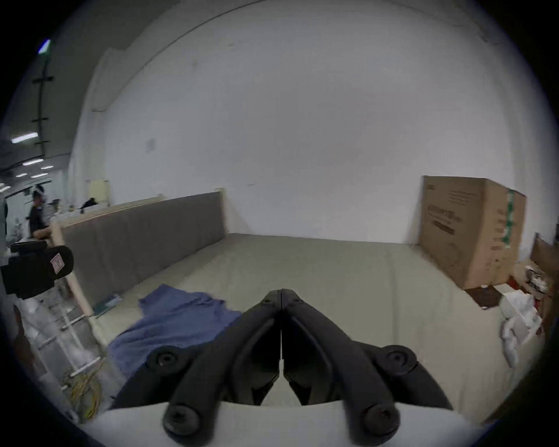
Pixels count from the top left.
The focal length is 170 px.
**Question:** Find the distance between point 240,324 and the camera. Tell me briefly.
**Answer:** Estimated at 71 millimetres.

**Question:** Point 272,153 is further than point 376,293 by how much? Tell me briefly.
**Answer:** About 580 millimetres further away.

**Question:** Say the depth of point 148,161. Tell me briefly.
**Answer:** 1516 millimetres.

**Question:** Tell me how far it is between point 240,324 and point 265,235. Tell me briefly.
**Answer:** Around 1208 millimetres, point to point.

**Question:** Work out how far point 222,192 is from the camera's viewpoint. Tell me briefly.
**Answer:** About 1290 millimetres.

